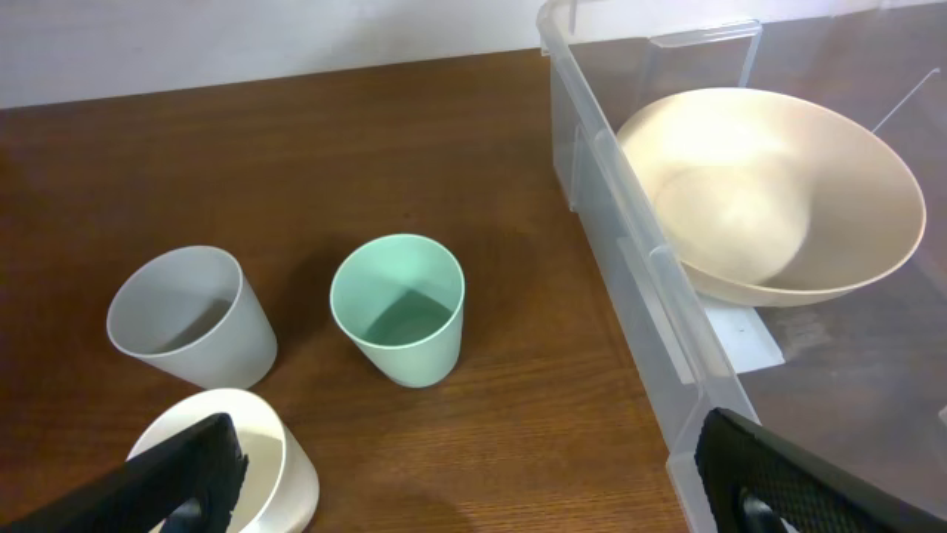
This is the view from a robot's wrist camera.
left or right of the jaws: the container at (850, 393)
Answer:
Easy: right.
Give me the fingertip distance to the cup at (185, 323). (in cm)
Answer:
Close to 30.5 centimetres.
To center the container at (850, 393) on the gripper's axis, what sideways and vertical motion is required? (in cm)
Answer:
Shift 24.0 centimetres right and 13.3 centimetres down.
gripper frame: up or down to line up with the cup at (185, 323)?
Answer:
Move the gripper down.
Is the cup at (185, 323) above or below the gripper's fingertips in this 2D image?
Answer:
In the 2D image, the cup at (185, 323) is above the gripper's fingertips.
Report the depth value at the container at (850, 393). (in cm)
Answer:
It's about 30.2 centimetres away.
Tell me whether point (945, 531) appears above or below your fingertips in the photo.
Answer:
Point (945, 531) appears below the fingertips in the photo.
